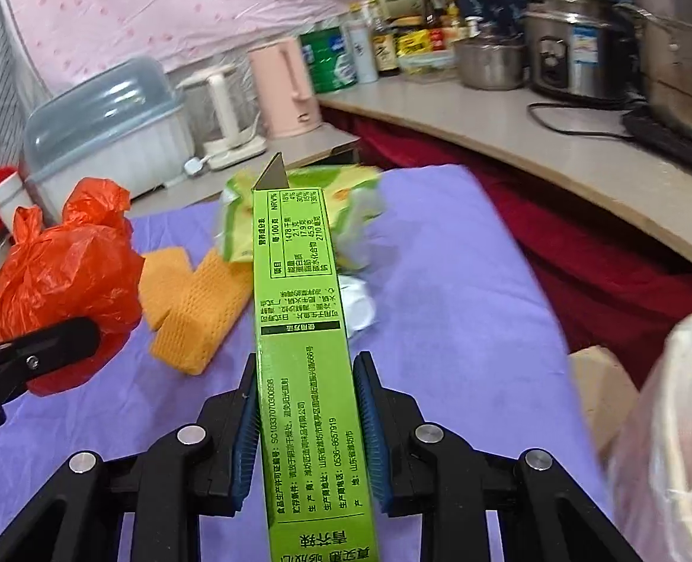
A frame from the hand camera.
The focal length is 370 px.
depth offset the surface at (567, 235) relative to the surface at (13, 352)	15.3 inches
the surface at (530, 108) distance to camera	22.4 inches
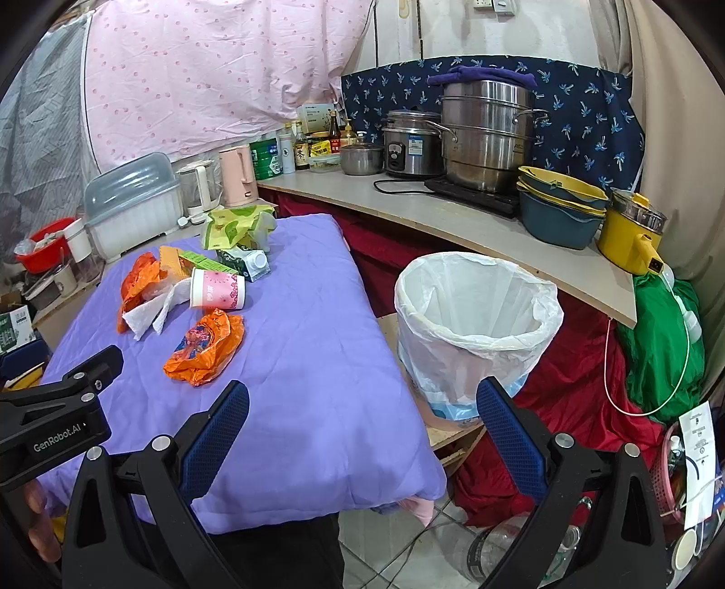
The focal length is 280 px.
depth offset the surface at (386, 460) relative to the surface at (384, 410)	-1.7 inches
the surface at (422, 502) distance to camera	9.6 inches
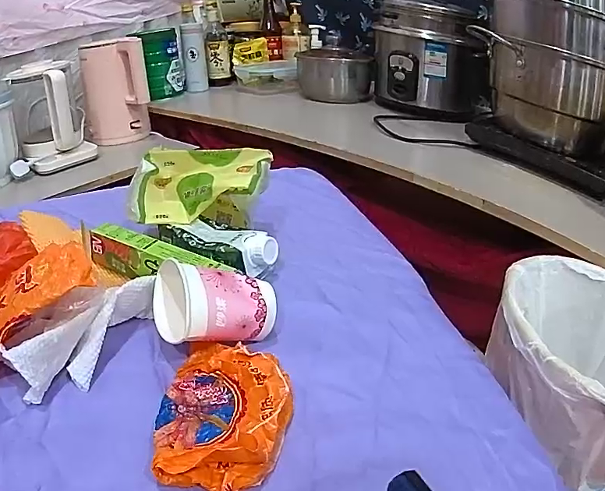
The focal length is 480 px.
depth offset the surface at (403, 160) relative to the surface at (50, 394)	16.5 inches
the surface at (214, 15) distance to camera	50.9 inches
